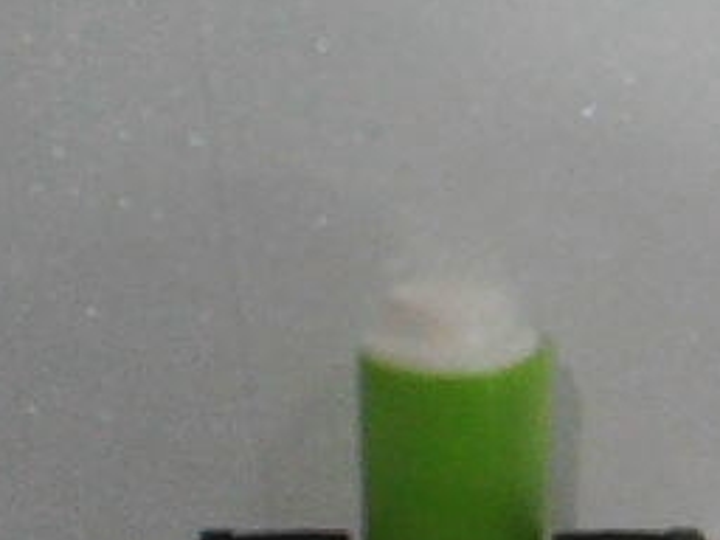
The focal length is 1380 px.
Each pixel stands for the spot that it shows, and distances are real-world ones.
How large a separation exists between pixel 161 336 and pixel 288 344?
1.1cm

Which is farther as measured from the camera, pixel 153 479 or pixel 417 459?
pixel 153 479

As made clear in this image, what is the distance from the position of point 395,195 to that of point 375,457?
2.5cm

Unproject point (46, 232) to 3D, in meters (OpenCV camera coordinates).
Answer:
(-0.027, -0.003, 0.121)

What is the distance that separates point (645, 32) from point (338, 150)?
0.093 ft

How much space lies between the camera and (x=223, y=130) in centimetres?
12.0

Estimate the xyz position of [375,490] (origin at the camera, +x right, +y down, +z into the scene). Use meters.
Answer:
(0.001, 0.017, 0.108)

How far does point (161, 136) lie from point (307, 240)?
0.015 meters

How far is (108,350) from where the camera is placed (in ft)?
0.405

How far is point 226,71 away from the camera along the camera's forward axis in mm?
119

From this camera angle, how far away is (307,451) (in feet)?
0.410

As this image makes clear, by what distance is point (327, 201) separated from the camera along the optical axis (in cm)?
12.1

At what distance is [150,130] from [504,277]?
0.109 feet

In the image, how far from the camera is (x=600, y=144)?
0.120 metres

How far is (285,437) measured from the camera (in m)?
0.125

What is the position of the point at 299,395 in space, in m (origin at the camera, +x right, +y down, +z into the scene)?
(-0.005, 0.011, 0.124)

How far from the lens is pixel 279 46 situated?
0.118m

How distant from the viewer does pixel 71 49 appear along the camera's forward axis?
0.119 metres

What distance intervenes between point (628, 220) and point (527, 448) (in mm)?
25
